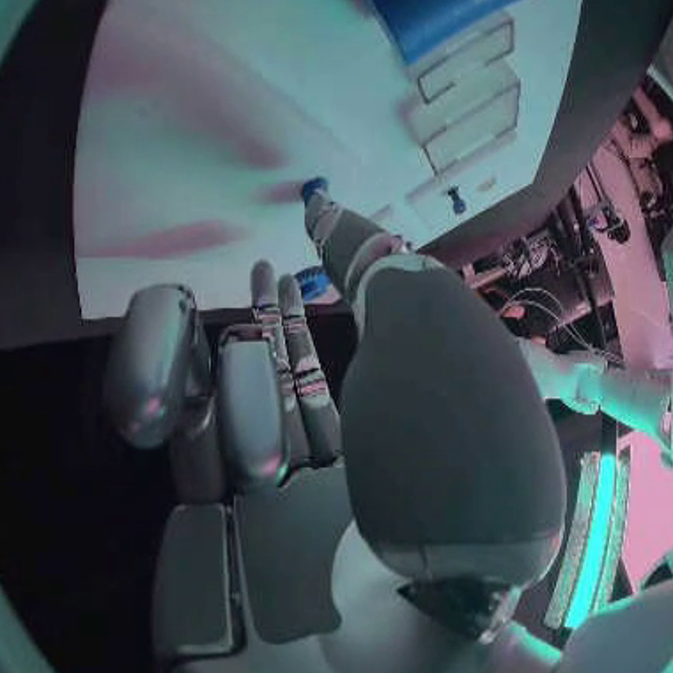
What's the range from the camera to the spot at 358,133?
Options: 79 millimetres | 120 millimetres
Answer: 120 millimetres
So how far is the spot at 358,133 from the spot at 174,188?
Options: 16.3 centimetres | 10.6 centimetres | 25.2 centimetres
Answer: 10.6 centimetres
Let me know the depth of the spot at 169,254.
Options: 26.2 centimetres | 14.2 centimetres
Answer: 14.2 centimetres
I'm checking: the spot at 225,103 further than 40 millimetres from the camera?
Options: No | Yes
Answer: Yes
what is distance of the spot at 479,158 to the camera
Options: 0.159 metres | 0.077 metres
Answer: 0.159 metres
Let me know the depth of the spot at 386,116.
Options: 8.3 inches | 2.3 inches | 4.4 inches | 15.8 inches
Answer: 4.4 inches
